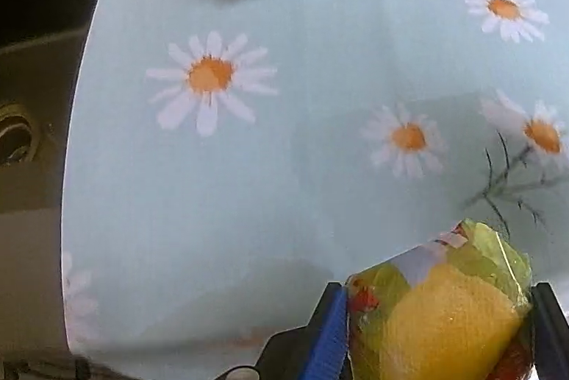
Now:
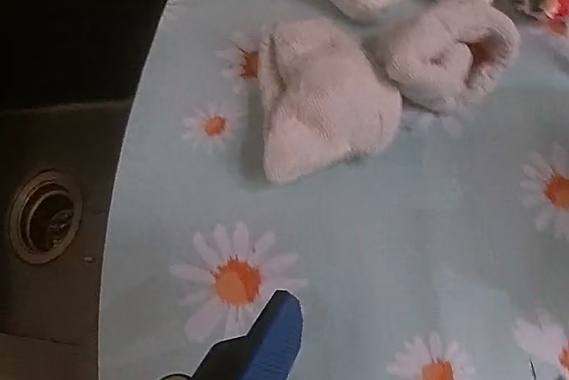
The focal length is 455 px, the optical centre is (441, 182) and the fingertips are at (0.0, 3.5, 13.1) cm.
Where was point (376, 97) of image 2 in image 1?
out of view
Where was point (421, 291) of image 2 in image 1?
[385, 71]
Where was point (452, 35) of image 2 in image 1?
out of view
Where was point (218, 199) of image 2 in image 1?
[192, 17]
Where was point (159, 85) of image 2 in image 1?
out of view
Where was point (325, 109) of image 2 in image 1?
out of view
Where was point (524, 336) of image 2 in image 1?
[488, 110]
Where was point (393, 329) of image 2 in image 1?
[362, 101]
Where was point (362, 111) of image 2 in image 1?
out of view
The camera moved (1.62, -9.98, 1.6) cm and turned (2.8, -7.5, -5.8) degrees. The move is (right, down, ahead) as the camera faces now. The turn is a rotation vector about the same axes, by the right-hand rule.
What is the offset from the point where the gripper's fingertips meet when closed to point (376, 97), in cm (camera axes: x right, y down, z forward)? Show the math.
Match in image 1: out of view, so can't triangulate
Estimated depth ≈ 21.7 cm
Right of the camera = (x − centre x) × depth / focal length = (376 − 441) × 21.7 / 455 = -3.1 cm
Down from the camera = (y − centre y) × depth / focal length = (97 − 182) × 21.7 / 455 = -4.1 cm
Offset = (right, down, depth) − fingertips = (-3.1, -4.1, 21.7) − (0.0, 3.5, 13.1) = (-3.1, -7.6, 8.6) cm
If I closed now, would that point be between the fingertips? no
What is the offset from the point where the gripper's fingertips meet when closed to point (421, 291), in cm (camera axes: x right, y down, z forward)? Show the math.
Match in image 1: (385, 71)
Lens distortion: small
With the camera's turn undone = (385, 71) rotated by (-2.8, 7.5, 5.8) degrees = (455, 93)
Shift in y = 93 − 291 = -198 px
Pixels from centre = 93 − 182 = -89 px
Depth = (focal length × move down − pixels from centre × move ahead) / shift = (455 × (-9.98) − (-89) × 1.6) / (-198) = (-4540.9 − (-142.4)) / (-198) = -4398.5 / (-198) = 22.2 cm
Right of the camera = (x − centre x) × depth / focal length = (421 − 441) × 22.2 / 455 = -1.0 cm
Down from the camera = (y − centre y) × depth / focal length = (291 − 182) × 22.2 / 455 = 5.3 cm
Offset = (right, down, depth) − fingertips = (-1.0, 5.3, 22.2) − (0.0, 3.5, 13.1) = (-1.0, 1.8, 9.1) cm
If I closed now, would that point be between the fingertips? no
